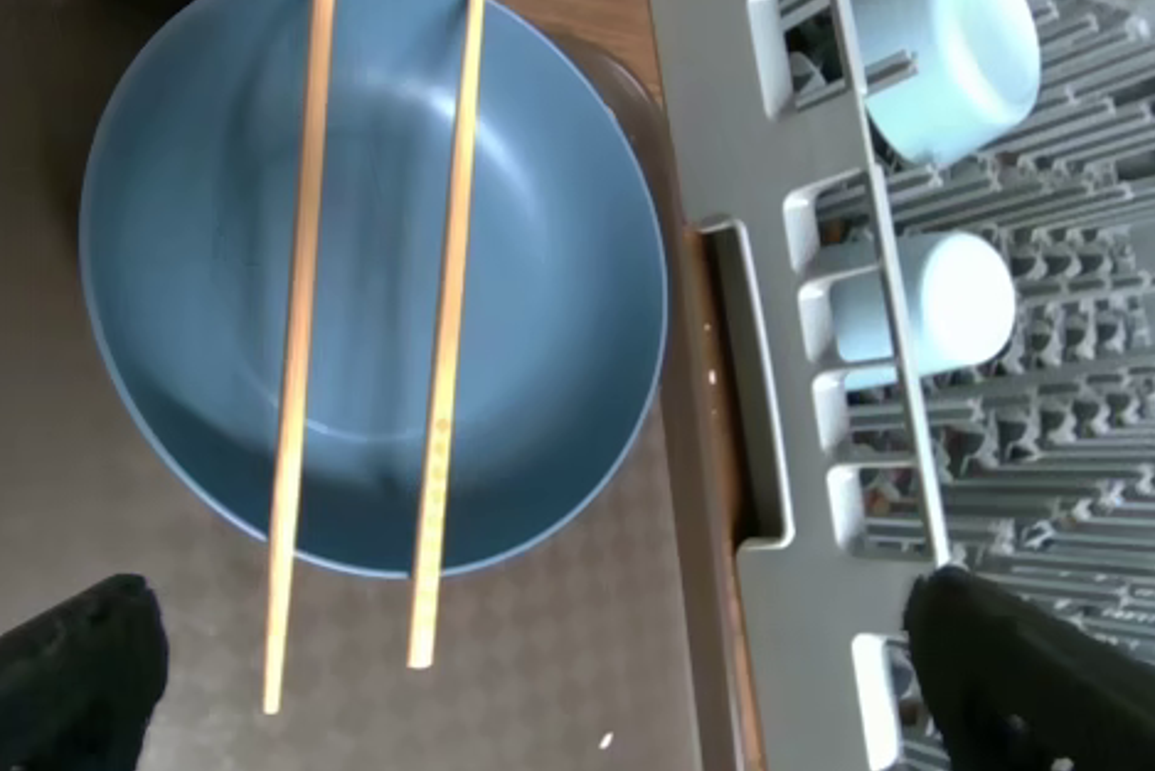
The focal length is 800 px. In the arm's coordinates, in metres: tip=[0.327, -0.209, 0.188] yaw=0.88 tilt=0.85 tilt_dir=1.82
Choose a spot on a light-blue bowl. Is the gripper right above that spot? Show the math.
Light-blue bowl: pixel (188, 205)
Spot straight below the gripper: (184, 533)
Error right in the picture ≈ -0.011 m
Error up in the picture ≈ 0.104 m
Picture right, in the arm's axes = (cos(yaw), sin(yaw)) = (cos(0.88), sin(0.88)) = (0.637, 0.771)
Picture up, in the arm's axes = (-sin(yaw), cos(yaw)) = (-0.771, 0.637)
Move = error right × picture right + error up × picture up = -0.011 × (0.637, 0.771) + 0.104 × (-0.771, 0.637) = (-0.087, 0.058) m
Target = tip + move = (0.327, -0.209) + (-0.087, 0.058) = (0.240, -0.151) m
Length of the move = √((-0.087)² + 0.058²) = 0.105 m
Lined up (within 0.02 m)? 0.105 ≥ 0.02, so no
